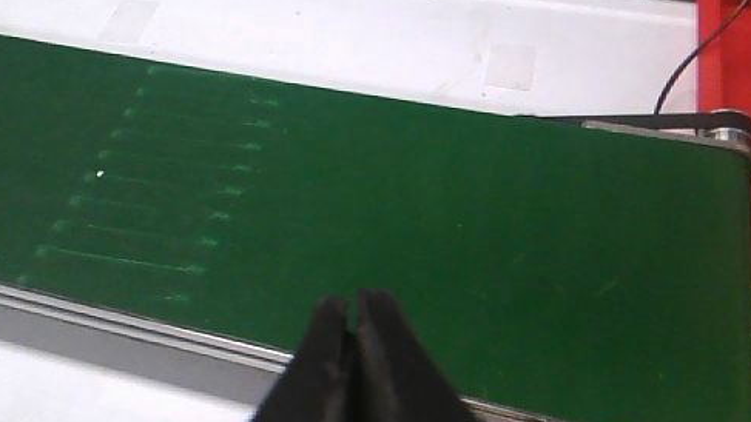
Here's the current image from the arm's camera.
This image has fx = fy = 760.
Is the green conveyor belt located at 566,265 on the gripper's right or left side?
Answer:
My answer: right.
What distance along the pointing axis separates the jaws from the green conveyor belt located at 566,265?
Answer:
Approx. 7.5in.
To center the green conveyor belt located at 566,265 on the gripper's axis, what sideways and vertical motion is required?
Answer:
Move the gripper 3.5in to the right and 3.6in down.
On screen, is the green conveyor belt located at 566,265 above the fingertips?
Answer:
Yes.
